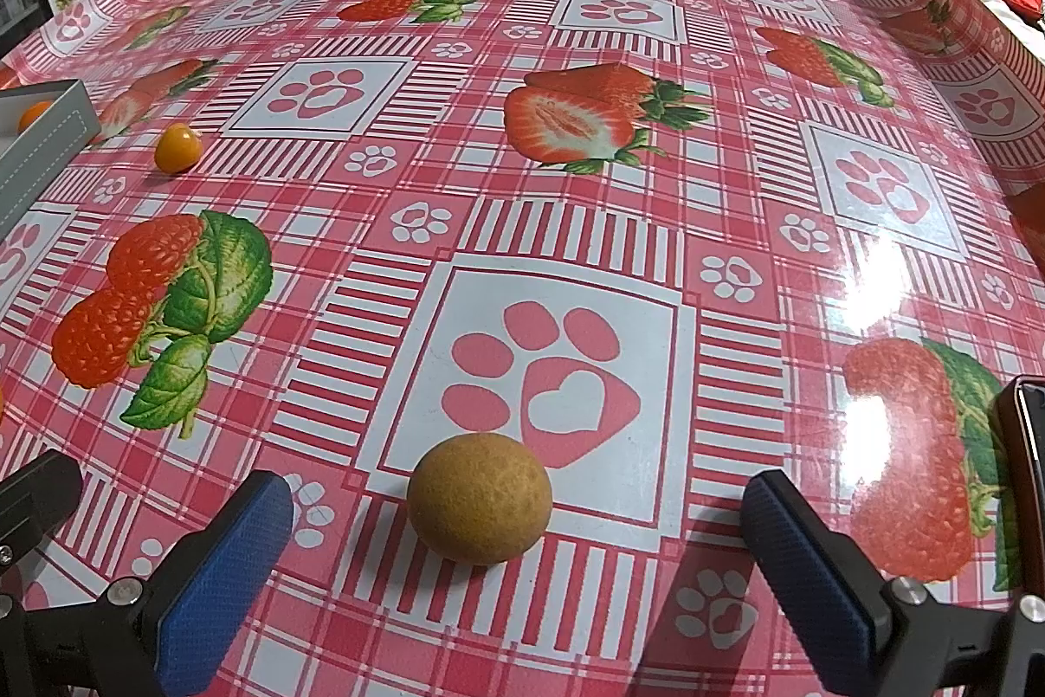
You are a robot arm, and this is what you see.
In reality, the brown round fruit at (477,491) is 2.7 cm wide.
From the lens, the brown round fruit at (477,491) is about 9.0 cm away.
